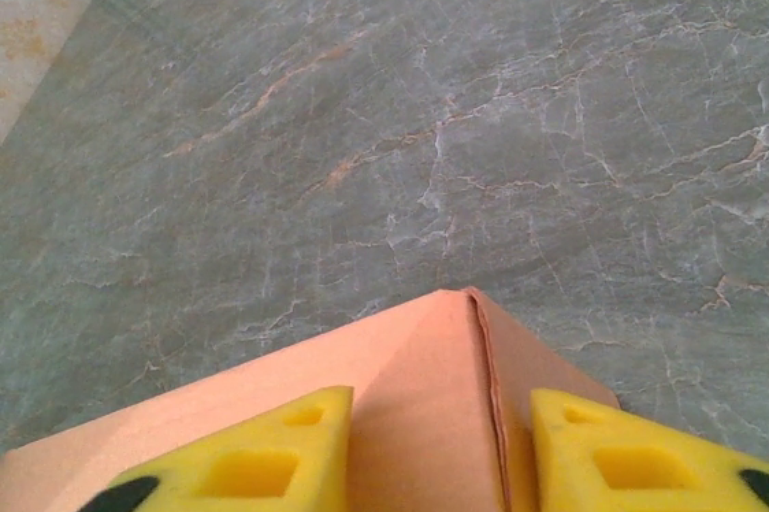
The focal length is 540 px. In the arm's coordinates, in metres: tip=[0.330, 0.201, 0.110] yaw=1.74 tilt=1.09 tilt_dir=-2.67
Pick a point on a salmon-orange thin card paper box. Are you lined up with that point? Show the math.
Salmon-orange thin card paper box: pixel (442, 368)
Where the gripper would land if lowered vertically: (445, 414)
Offset right in the picture: about 0.004 m
Offset up in the picture: about 0.006 m
Picture right, in the arm's axes = (cos(yaw), sin(yaw)) = (cos(1.74), sin(1.74)) = (-0.168, 0.986)
Picture up, in the arm's axes = (-sin(yaw), cos(yaw)) = (-0.986, -0.168)
Move = offset right * picture right + offset up * picture up = 0.004 * (-0.168, 0.986) + 0.006 * (-0.986, -0.168) = (-0.007, 0.003) m
New position = tip + move = (0.330, 0.201) + (-0.007, 0.003) = (0.323, 0.204) m
Distance to move = sqrt((-0.007)^2 + 0.003^2) = 0.008 m
Lined up (within 0.02 m)? 0.008 < 0.02, so yes
